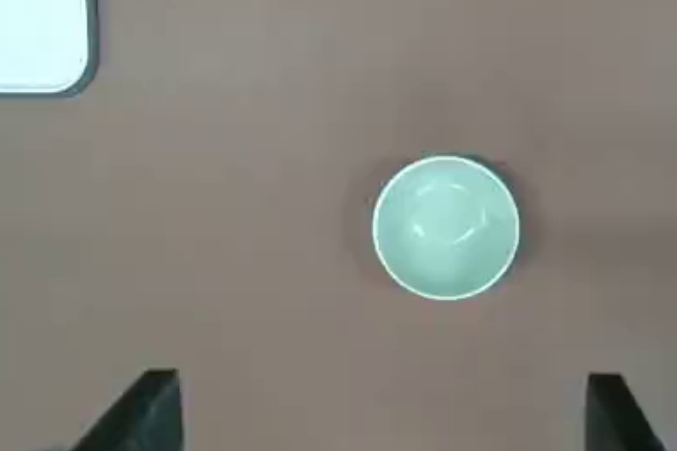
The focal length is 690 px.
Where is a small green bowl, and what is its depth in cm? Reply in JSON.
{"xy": [446, 217], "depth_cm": 60.8}
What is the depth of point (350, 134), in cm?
61.8
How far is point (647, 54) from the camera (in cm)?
59.8
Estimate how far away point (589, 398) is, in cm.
13.7
